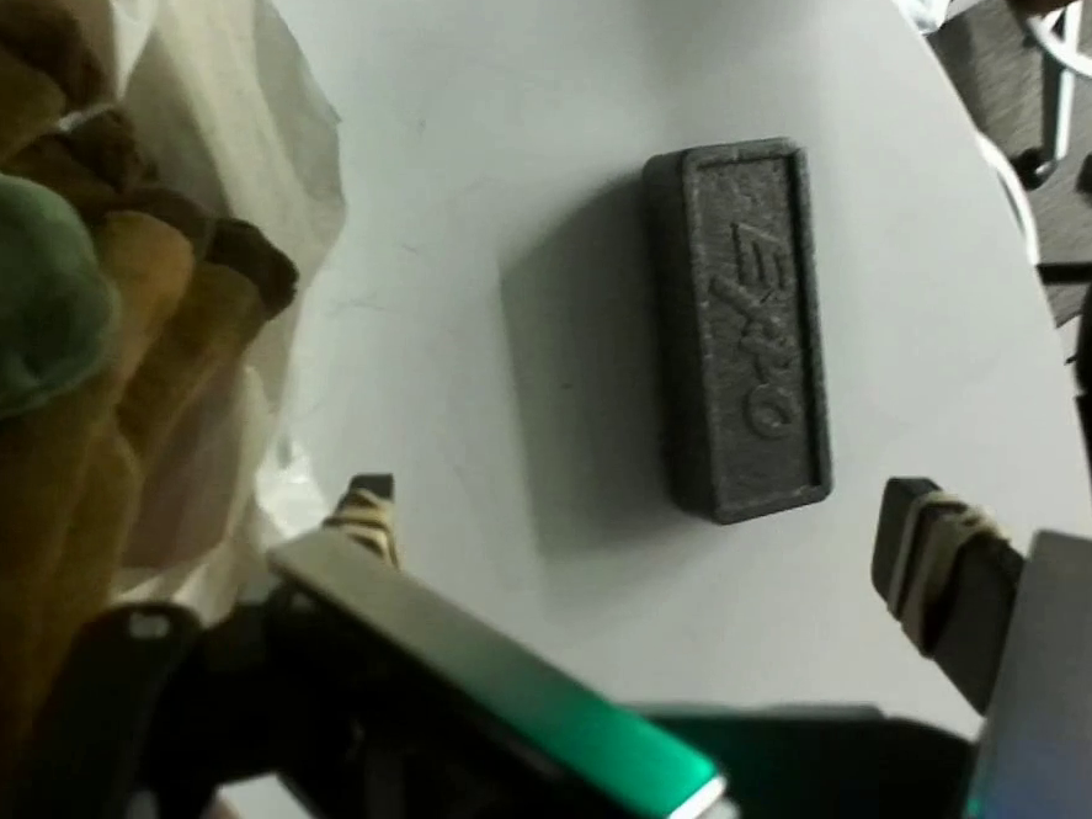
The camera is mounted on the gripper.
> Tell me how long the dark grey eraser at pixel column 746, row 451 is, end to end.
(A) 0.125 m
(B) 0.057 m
(A) 0.125 m
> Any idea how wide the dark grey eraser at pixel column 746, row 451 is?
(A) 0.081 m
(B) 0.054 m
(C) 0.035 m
(B) 0.054 m
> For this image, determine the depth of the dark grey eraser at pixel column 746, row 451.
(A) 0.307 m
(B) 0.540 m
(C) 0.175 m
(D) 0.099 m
(A) 0.307 m
